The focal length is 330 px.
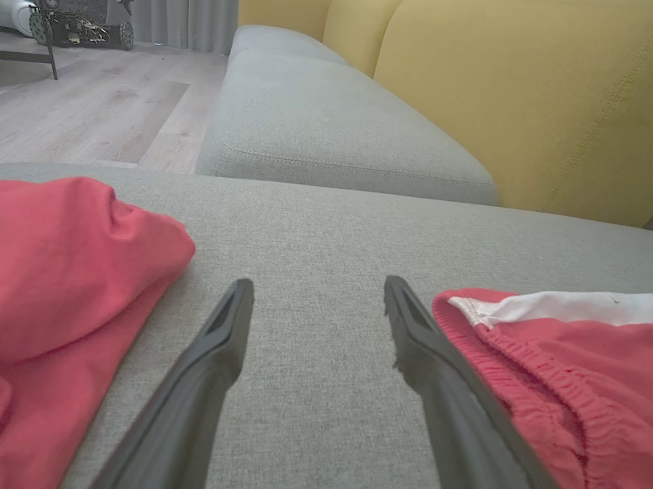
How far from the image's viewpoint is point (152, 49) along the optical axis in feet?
9.177

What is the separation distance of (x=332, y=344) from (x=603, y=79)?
642 mm

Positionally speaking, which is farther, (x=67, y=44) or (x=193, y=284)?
(x=67, y=44)

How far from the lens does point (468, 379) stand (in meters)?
0.068

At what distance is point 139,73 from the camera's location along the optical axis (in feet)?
6.764

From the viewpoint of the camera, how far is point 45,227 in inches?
5.30

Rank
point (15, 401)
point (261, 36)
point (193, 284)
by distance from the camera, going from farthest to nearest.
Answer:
1. point (261, 36)
2. point (193, 284)
3. point (15, 401)

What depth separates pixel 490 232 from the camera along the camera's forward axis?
1.136 ft

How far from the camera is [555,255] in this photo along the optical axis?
326 mm

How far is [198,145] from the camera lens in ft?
4.370

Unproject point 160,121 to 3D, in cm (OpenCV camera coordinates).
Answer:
(-73.9, -55.2, 147.4)

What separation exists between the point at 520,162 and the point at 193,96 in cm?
178.6

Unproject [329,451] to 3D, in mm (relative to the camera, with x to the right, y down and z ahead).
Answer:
(1, 91, 140)

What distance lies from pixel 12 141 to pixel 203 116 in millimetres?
788

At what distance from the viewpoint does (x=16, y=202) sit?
0.461ft

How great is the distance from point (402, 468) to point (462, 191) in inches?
21.94

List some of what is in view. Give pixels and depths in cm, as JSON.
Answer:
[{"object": "shorts", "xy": [629, 380], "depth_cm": 17.3}, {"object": "wooden floor", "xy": [52, 109], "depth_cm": 133.7}]

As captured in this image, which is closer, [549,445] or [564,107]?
[549,445]
